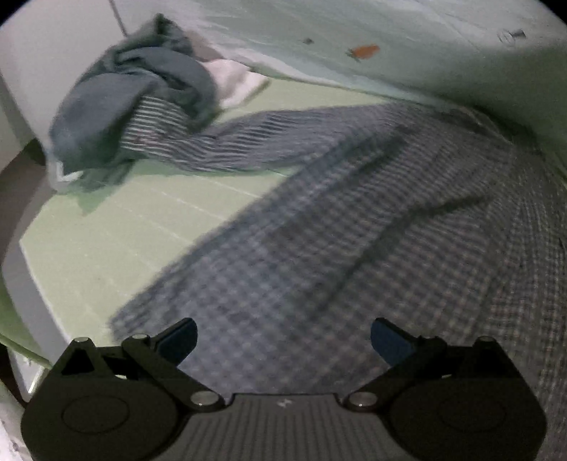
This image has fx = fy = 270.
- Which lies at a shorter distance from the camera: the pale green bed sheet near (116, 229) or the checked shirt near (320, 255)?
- The checked shirt.
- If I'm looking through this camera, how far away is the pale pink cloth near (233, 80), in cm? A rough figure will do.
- Around 52cm.
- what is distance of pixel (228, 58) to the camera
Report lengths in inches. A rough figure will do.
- Around 23in.
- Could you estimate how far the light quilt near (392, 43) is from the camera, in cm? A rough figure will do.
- Around 36cm.
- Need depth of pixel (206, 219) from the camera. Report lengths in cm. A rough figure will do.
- Around 31cm.
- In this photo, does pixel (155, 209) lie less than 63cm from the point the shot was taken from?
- Yep.
